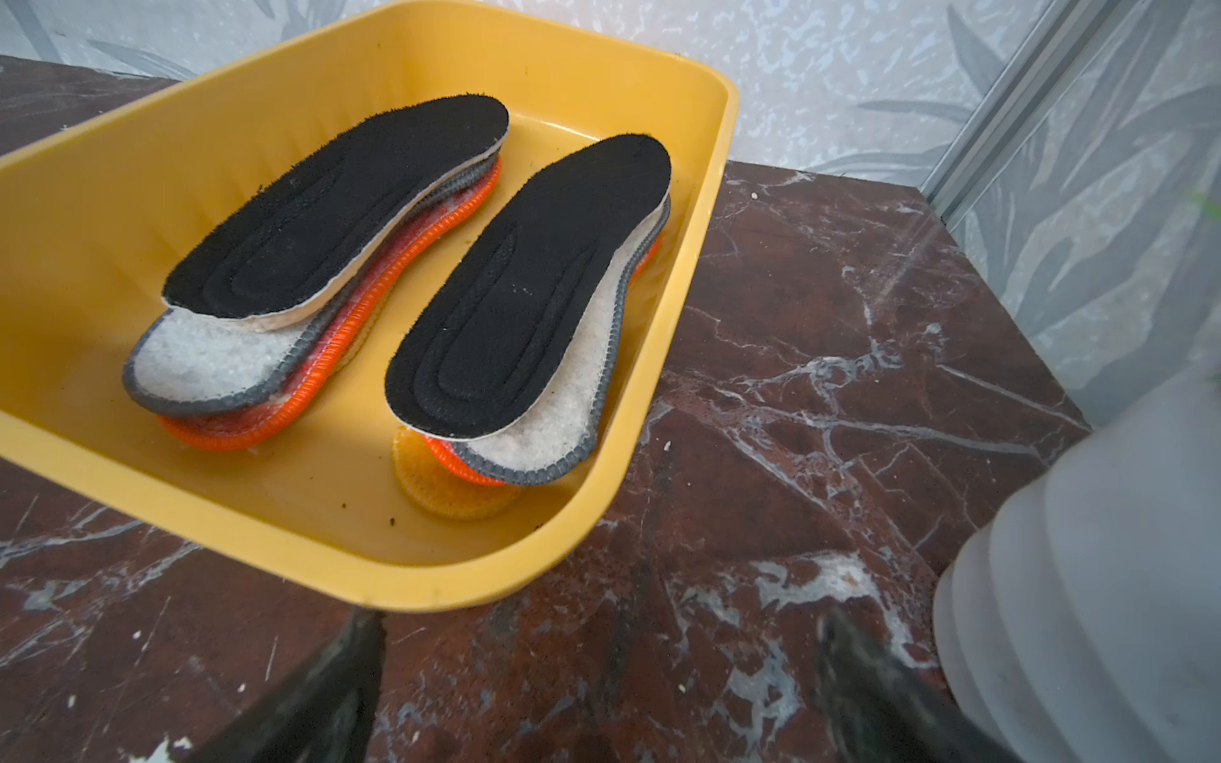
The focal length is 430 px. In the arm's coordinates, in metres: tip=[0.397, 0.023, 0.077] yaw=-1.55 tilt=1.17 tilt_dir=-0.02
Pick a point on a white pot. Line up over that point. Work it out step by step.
White pot: at (1091, 562)
Going straight down, the gripper lands at: (577, 679)
Error right in the image ≈ 0.123 m
Error up in the image ≈ 0.016 m
Image right, in the arm's axes = (cos(yaw), sin(yaw)) = (cos(-1.55), sin(-1.55)) = (0.021, -1.000)
Image up, in the arm's axes = (-sin(yaw), cos(yaw)) = (1.000, 0.021)
Move = error right * image right + error up * image up = 0.123 * (0.021, -1.000) + 0.016 * (1.000, 0.021) = (0.019, -0.123) m
Goal = tip + move = (0.397, 0.023) + (0.019, -0.123) = (0.416, -0.100) m
Distance to move = sqrt(0.019^2 + (-0.123)^2) = 0.124 m
Lined up before moving (within 0.02 m)? 0.124 >= 0.02, so no
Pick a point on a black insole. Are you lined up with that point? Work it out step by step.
Black insole: at (343, 206)
Going straight down, the gripper lands at: (577, 679)
Error right in the image ≈ -0.126 m
Error up in the image ≈ 0.179 m
Image right, in the arm's axes = (cos(yaw), sin(yaw)) = (cos(-1.55), sin(-1.55)) = (0.021, -1.000)
Image up, in the arm's axes = (-sin(yaw), cos(yaw)) = (1.000, 0.021)
Move = error right * image right + error up * image up = -0.126 * (0.021, -1.000) + 0.179 * (1.000, 0.021) = (0.176, 0.130) m
Goal = tip + move = (0.397, 0.023) + (0.176, 0.130) = (0.573, 0.153) m
Distance to move = sqrt(0.176^2 + 0.130^2) = 0.219 m
Lined up (within 0.02 m)? 0.219 >= 0.02, so no
